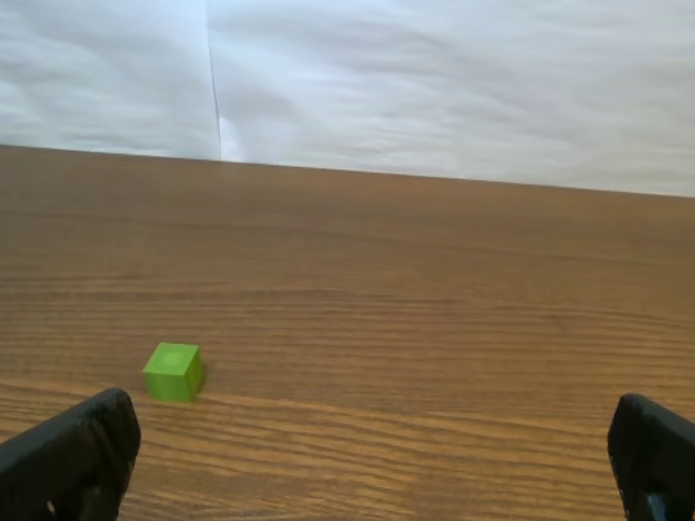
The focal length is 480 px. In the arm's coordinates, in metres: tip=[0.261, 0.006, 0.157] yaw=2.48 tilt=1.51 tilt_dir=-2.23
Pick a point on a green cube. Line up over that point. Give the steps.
Green cube: at (174, 371)
Spot straight below the gripper: below the image
Error right in the image ≈ -0.120 m
Error up in the image ≈ 0.152 m
Image right, in the arm's axes = (cos(yaw), sin(yaw)) = (cos(2.48), sin(2.48)) = (-0.789, 0.614)
Image up, in the arm's axes = (-sin(yaw), cos(yaw)) = (-0.614, -0.789)
Move = error right * image right + error up * image up = -0.120 * (-0.789, 0.614) + 0.152 * (-0.614, -0.789) = (0.001, -0.194) m
Goal = tip + move = (0.261, 0.006) + (0.001, -0.194) = (0.262, -0.188) m
Length of the move = sqrt(0.001^2 + (-0.194)^2) = 0.194 m
Lined up already (within 0.02 m)? 0.194 >= 0.02, so no
